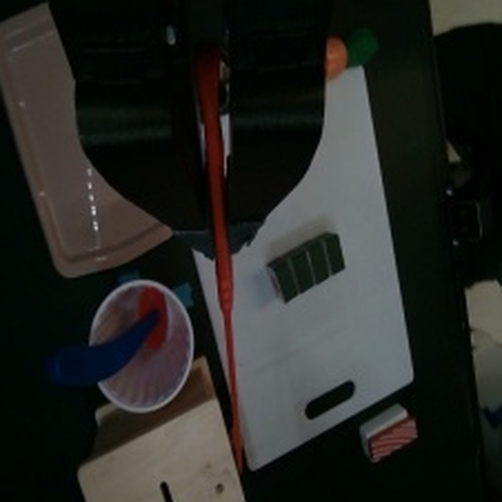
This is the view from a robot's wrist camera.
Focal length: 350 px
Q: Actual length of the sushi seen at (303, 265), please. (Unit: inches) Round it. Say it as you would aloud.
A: Four inches.
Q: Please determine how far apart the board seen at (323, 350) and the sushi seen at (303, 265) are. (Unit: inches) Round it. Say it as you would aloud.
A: Five inches.
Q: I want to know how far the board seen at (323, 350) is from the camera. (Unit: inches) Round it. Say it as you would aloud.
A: Twenty inches.
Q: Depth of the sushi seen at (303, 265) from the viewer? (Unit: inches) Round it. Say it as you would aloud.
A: Seventeen inches.
